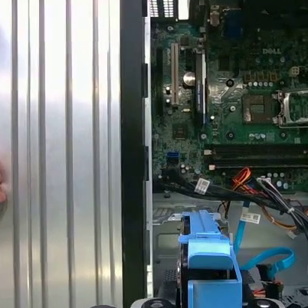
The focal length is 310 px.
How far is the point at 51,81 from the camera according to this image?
18.48 inches

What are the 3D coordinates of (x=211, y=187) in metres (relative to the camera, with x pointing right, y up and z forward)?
(0.067, -0.039, 0.350)

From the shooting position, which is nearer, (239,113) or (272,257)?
(272,257)

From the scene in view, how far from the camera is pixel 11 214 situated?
0.46m

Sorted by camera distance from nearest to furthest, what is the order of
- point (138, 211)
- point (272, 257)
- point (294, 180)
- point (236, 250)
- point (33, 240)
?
point (138, 211) < point (272, 257) < point (236, 250) < point (294, 180) < point (33, 240)

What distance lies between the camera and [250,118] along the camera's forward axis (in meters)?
0.42

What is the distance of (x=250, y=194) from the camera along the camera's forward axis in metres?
0.36

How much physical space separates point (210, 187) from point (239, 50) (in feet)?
0.69

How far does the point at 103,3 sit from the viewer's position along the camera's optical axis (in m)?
0.47

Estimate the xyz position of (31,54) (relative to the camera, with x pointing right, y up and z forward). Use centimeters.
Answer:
(-18.0, 14.6, 47.4)

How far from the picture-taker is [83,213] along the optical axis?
454 mm

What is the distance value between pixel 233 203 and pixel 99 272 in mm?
222

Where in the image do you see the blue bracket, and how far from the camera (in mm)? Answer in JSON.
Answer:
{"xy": [210, 283], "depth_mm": 109}

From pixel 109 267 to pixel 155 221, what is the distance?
0.612ft

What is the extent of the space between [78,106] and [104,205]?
15.0 cm

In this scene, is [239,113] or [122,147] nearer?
[122,147]

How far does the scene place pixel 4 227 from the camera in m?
0.46

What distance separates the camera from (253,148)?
16.24 inches

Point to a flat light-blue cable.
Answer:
(282, 263)
